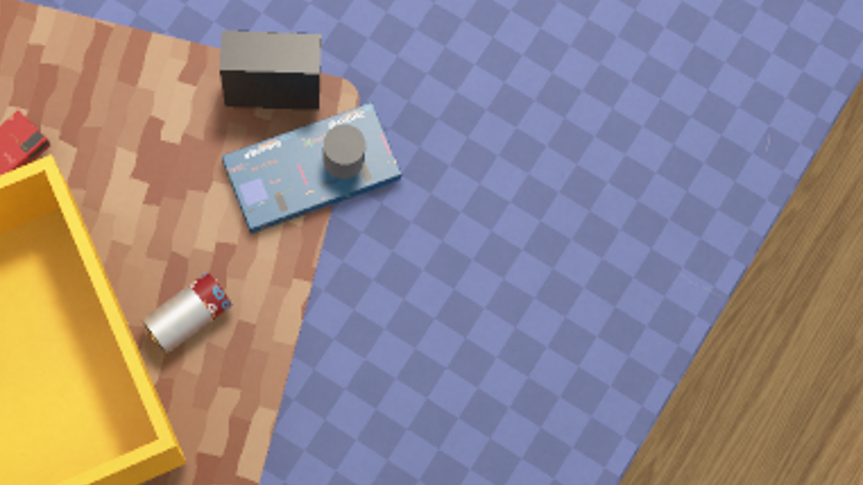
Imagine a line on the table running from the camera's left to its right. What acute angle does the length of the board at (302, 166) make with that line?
22 deg

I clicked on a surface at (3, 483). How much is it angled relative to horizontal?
0 deg

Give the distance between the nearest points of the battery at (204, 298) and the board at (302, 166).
1.5in

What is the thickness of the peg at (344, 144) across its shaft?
1.0in

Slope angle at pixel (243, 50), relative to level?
0 deg

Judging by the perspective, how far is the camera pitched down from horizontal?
73 deg

